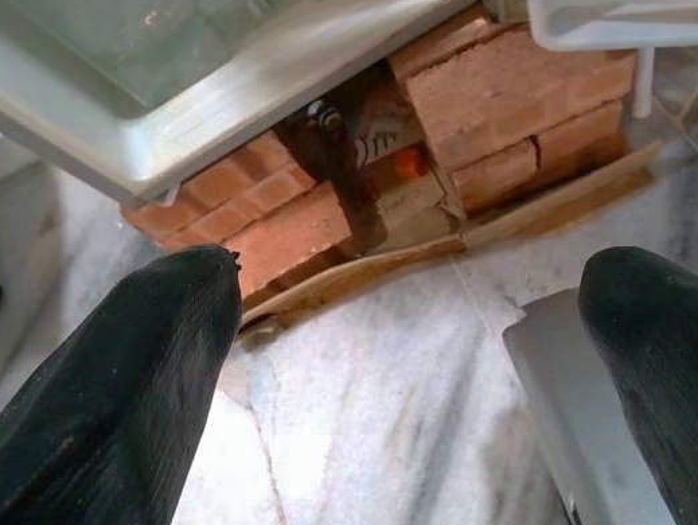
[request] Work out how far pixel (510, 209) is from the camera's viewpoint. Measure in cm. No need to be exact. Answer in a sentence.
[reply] Its depth is about 64 centimetres.
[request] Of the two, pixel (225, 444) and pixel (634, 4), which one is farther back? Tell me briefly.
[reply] Pixel (225, 444), by depth.
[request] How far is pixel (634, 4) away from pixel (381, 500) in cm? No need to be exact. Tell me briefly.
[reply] Close to 53 centimetres.
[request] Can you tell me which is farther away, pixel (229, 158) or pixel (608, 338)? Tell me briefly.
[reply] Pixel (229, 158), by depth.
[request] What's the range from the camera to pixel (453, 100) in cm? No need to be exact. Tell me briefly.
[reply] Somewhere near 53 centimetres.
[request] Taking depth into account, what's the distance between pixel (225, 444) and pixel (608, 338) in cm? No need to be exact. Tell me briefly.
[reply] Roughly 67 centimetres.
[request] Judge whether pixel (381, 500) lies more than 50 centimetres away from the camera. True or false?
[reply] True
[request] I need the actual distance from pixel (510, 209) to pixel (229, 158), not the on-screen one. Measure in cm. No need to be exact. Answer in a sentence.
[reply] It comes to 33 centimetres.
